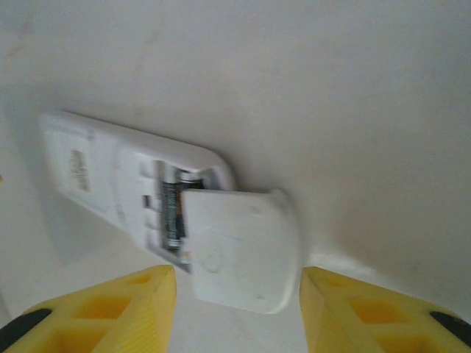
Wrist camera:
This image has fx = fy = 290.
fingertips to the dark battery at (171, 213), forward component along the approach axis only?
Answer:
3.4 cm.
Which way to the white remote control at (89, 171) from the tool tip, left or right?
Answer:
Left.
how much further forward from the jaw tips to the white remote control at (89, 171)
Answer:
7.0 cm.
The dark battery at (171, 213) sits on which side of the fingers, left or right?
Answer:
Left.
